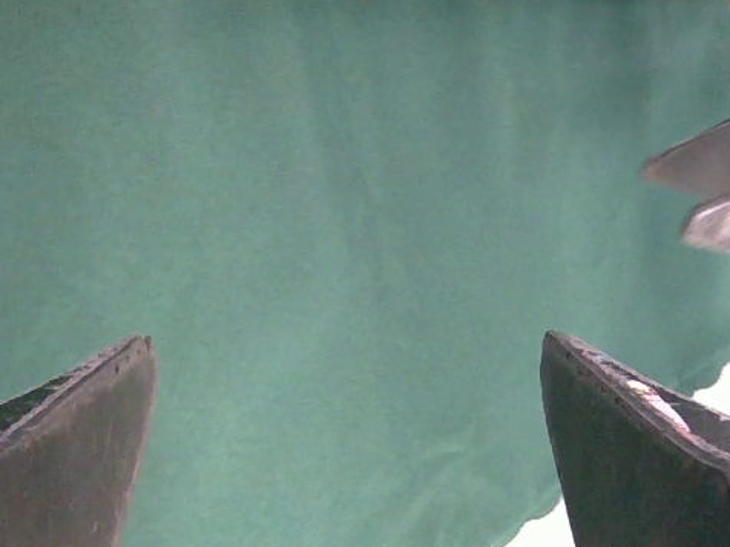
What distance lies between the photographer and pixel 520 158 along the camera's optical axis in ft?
1.200

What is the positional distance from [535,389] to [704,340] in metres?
0.188

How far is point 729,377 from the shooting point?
1.980 feet

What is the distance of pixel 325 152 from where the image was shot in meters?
0.286

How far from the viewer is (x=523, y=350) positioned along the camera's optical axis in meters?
0.390

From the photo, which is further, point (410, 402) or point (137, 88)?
point (410, 402)

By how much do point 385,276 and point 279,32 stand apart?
0.120 m

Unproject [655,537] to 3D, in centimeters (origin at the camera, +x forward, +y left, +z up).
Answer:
(9.3, -4.0, -3.7)

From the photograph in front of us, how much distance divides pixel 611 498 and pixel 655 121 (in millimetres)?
399

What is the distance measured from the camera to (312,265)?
29.0 centimetres

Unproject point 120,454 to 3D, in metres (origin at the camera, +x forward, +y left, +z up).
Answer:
(0.125, 0.047, -0.034)

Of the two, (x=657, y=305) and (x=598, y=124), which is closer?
(x=598, y=124)

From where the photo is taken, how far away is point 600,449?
113 mm

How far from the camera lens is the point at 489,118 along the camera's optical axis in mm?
347

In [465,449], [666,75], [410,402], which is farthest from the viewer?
[666,75]

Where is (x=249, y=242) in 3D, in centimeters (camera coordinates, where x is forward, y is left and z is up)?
(26.9, 4.7, 1.2)

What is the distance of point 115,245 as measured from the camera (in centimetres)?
23.6

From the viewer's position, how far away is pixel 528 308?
0.387m

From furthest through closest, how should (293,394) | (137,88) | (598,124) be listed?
1. (598,124)
2. (293,394)
3. (137,88)

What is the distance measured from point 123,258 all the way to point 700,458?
204 mm

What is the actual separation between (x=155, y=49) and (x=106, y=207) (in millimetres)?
59

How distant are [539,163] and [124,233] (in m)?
0.237

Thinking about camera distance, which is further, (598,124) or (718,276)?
(718,276)
